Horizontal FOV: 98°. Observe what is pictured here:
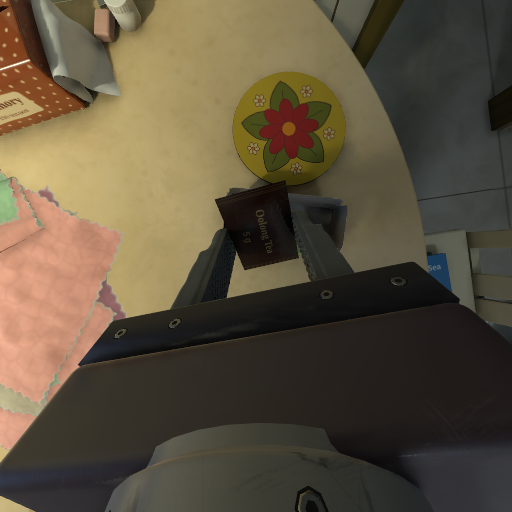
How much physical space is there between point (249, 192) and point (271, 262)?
7.2 centimetres

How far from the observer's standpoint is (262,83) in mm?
308

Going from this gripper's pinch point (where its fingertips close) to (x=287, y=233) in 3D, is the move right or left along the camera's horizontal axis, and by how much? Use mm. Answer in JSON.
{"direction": "right", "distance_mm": 20}

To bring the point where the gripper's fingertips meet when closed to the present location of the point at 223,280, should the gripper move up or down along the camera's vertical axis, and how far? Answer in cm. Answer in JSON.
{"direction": "down", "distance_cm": 3.5}

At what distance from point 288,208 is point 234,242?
0.172 feet

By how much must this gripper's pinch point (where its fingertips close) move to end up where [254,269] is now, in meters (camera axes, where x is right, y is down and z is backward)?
(-0.007, 0.039, -0.134)

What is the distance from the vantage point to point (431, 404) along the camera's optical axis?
3.7cm

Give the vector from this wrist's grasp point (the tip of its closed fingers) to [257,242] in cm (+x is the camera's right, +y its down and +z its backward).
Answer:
(-0.4, 0.8, 0.0)

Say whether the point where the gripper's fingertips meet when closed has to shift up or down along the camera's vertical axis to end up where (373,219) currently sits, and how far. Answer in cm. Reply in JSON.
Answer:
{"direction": "up", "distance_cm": 3.3}

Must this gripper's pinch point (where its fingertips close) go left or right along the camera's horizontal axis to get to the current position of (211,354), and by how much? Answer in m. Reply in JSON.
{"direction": "left", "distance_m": 0.017}

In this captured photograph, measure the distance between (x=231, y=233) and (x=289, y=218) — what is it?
4.8 cm

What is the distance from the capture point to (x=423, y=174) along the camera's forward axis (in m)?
1.05

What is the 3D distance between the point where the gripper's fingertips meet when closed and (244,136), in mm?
196

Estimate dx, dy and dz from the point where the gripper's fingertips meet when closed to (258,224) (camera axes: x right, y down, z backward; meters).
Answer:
(-0.003, -0.005, 0.012)

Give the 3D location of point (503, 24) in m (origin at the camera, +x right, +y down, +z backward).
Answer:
(1.149, -1.074, -1.026)

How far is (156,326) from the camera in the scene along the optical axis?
0.08 metres

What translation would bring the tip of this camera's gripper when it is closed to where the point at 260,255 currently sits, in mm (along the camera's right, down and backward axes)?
(-1, 19, -10)

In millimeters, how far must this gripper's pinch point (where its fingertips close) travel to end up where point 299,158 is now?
180

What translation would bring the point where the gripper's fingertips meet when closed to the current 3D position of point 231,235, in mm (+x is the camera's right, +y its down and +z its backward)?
(-25, 2, 4)

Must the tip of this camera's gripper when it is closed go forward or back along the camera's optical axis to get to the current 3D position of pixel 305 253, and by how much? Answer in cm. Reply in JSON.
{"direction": "back", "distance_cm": 6.7}
